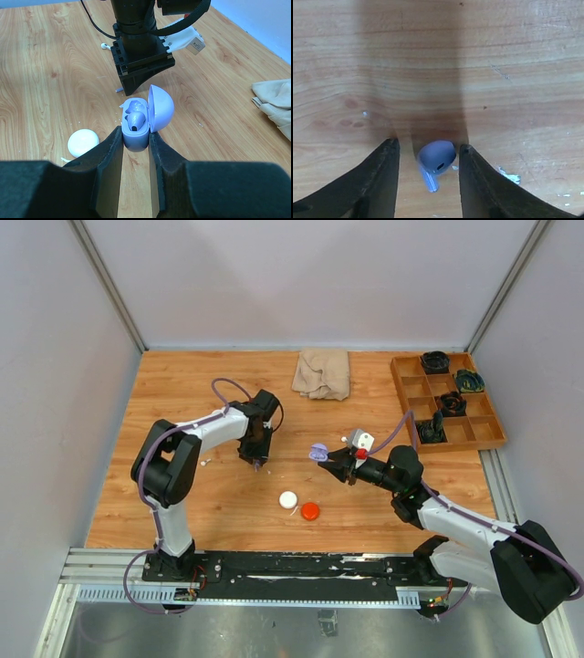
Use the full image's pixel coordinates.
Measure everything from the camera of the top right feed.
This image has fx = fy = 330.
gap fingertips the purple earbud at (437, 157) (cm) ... 0.6
